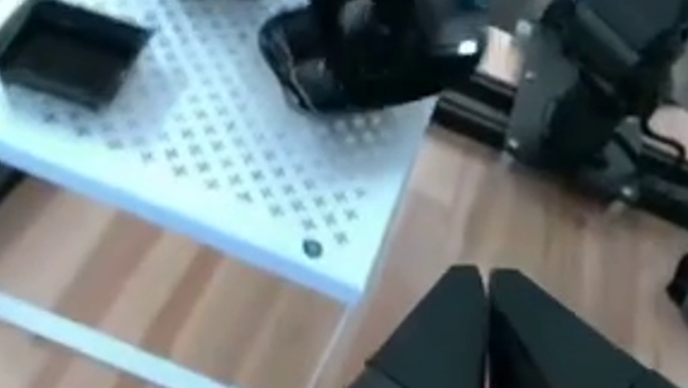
[request] Give me the range from the camera to pixel (x=85, y=322). Use centimetres.
[reply] 47.8 cm
[request] I need to know if pixel (x=526, y=173) is closer than 30 cm to the camera. Reply YES or NO.
[reply] NO
[request] Give me the depth of pixel (x=142, y=255). Use centimetres.
[reply] 51.8 cm
[request] Please identify which of pixel (x=183, y=307) and pixel (x=559, y=350) is nearest the camera.
[reply] Pixel (x=559, y=350)
[request] Which is the closer of the two, pixel (x=346, y=291) or pixel (x=442, y=334)?
[reply] Pixel (x=442, y=334)
